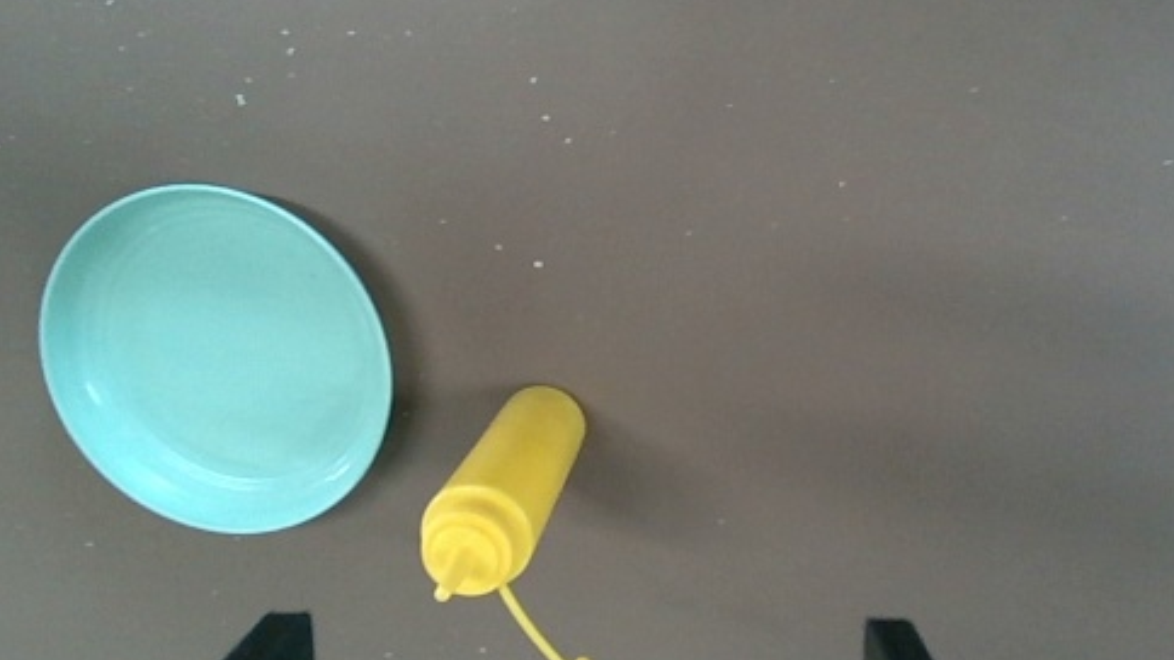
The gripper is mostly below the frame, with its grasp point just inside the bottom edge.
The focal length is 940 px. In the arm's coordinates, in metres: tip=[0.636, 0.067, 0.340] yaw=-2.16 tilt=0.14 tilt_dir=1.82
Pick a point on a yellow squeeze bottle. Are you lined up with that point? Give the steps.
Yellow squeeze bottle: at (486, 522)
Going straight down, the gripper lands at: (695, 268)
Gap right in the picture ≈ -0.078 m
Gap up in the picture ≈ -0.079 m
Picture right, in the arm's axes = (cos(yaw), sin(yaw)) = (cos(-2.16), sin(-2.16)) = (-0.556, -0.831)
Picture up, in the arm's axes = (-sin(yaw), cos(yaw)) = (0.831, -0.556)
Move = gap right × picture right + gap up × picture up = -0.078 × (-0.556, -0.831) + (-0.079) × (0.831, -0.556) = (-0.022, 0.109) m
New position = tip + move = (0.636, 0.067) + (-0.022, 0.109) = (0.614, 0.176) m
Length of the move = √((-0.022)² + 0.109²) = 0.111 m
Lined up (within 0.02 m)? 0.111 ≥ 0.02, so no
